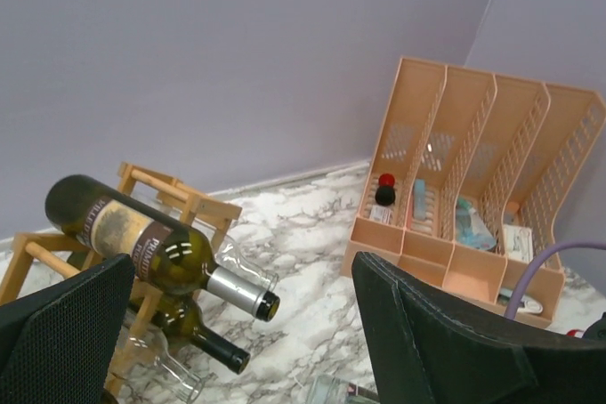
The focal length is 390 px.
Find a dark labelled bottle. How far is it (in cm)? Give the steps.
Location: (115, 224)
Edge pixels: (147, 281), (179, 221)
Size in pixels = sqrt((179 - 147)^2 + (281 - 221)^2) = 68 px
Real size: about 6.8 cm
Depth = focal length * real size / size in pixels = 390 * 6.8 / 68 = 39.0 cm
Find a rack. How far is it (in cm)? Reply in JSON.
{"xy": [505, 158], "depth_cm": 74.9}
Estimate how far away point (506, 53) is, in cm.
78.8
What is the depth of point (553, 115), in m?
0.675
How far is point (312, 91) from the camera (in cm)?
76.9
